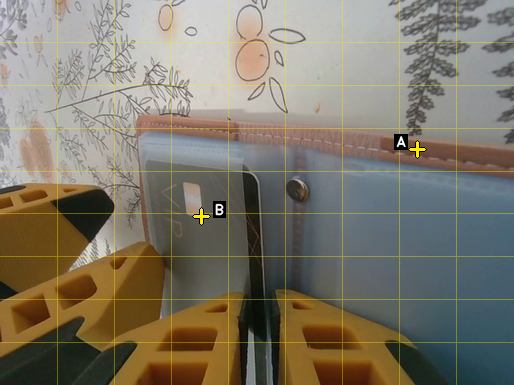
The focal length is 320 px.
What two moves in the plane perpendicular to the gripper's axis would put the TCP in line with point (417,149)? right: 1.3 inches, up: 2.0 inches
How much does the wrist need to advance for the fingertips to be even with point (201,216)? 0.7 inches
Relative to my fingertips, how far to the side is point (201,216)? left: 0.7 inches
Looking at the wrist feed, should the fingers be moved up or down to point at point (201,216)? up
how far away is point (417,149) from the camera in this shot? 2.6 inches
